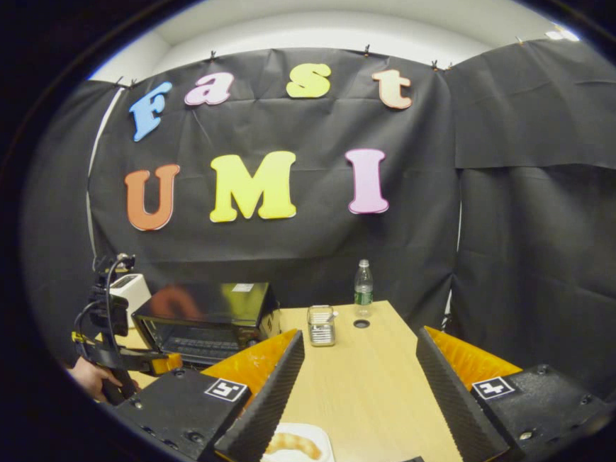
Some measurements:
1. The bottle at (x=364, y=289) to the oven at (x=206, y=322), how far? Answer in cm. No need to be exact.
Just about 50 centimetres.
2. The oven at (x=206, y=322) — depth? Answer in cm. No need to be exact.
40 centimetres or so.
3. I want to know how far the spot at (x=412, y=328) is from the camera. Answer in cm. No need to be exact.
It's roughly 97 centimetres from the lens.
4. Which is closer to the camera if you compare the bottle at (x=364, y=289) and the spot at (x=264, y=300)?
Closer: the spot at (x=264, y=300)
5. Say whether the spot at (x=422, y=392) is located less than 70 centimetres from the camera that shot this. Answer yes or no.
yes
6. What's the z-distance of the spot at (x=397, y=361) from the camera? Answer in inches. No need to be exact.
Approximately 18 inches.
